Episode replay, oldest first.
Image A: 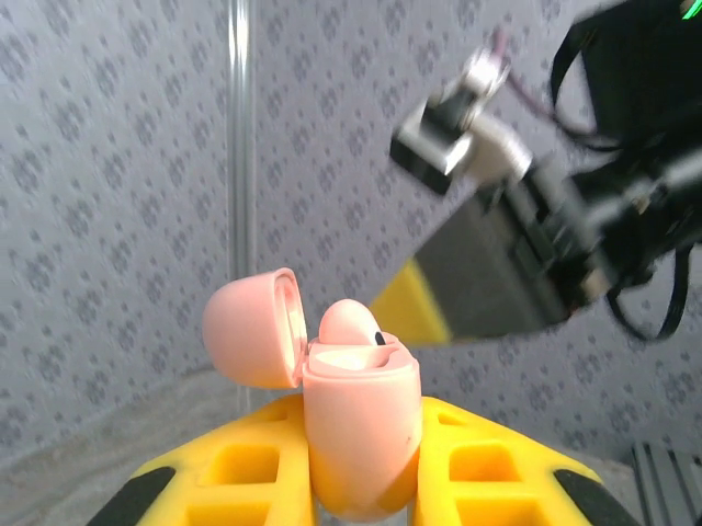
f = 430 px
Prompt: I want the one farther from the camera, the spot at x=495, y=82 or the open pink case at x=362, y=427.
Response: spot at x=495, y=82

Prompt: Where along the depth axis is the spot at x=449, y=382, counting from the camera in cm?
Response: 75.2

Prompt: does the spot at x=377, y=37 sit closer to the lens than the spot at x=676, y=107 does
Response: no

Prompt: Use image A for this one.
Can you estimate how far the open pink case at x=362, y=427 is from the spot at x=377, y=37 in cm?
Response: 75.3

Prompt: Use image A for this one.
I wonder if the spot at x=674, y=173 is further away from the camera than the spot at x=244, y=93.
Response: no

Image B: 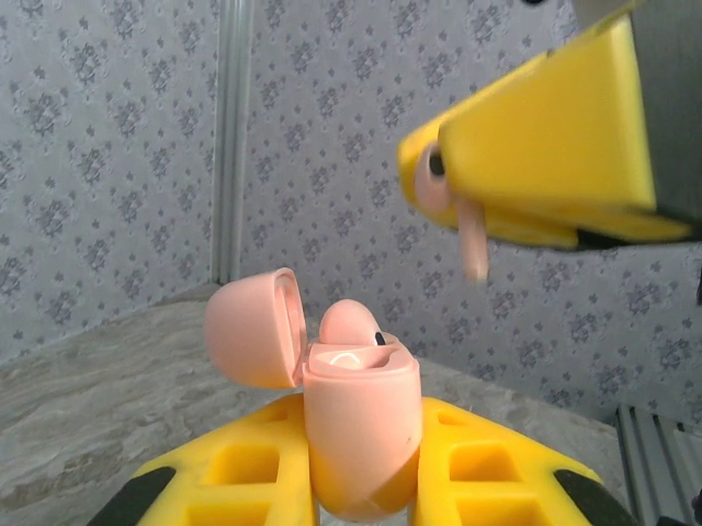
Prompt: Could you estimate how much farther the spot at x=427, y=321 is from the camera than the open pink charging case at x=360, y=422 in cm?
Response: 66.5

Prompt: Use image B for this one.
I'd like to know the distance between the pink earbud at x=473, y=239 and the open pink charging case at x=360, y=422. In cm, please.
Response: 5.1

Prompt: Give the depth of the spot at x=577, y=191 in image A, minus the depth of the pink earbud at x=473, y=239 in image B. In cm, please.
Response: 10.3

